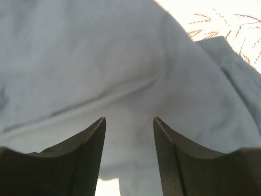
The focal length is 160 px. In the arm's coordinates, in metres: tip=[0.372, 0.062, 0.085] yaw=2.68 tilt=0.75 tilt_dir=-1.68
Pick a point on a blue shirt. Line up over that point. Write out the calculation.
Blue shirt: at (106, 61)
Going straight down, the gripper lands at: (145, 105)
Gap right in the image ≈ -0.055 m
Gap up in the image ≈ 0.057 m
Image right, in the arm's axes = (cos(yaw), sin(yaw)) = (cos(2.68), sin(2.68)) = (-0.895, 0.445)
Image up, in the arm's axes = (-sin(yaw), cos(yaw)) = (-0.445, -0.895)
Move = gap right × image right + gap up × image up = -0.055 × (-0.895, 0.445) + 0.057 × (-0.445, -0.895) = (0.024, -0.075) m
Target = tip + move = (0.372, 0.062) + (0.024, -0.075) = (0.396, -0.013) m
Length of the move = √(0.024² + (-0.075)²) = 0.079 m
Lined up before moving (within 0.02 m)? 0.079 ≥ 0.02, so no
